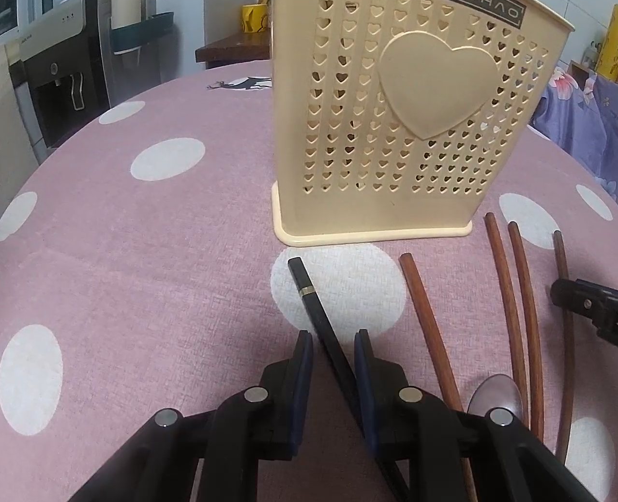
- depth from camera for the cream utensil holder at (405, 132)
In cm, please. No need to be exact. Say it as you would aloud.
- Twelve centimetres
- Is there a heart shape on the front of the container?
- Yes, there is.
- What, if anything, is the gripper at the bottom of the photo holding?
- It doesn't clearly hold anything, though its open jaws are on either side of a black stick.
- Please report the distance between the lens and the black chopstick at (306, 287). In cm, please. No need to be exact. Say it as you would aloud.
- Fifteen centimetres
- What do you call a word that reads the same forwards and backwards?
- A word that reads the same in both directions is called a palindrome.
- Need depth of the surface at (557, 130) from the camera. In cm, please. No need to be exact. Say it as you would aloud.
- Fifty centimetres
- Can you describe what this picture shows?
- A black robot gripper reaches over a table with a pink, white-spotted cloth, where several thin sticks and a spoon lie in front of a beige container with holes.
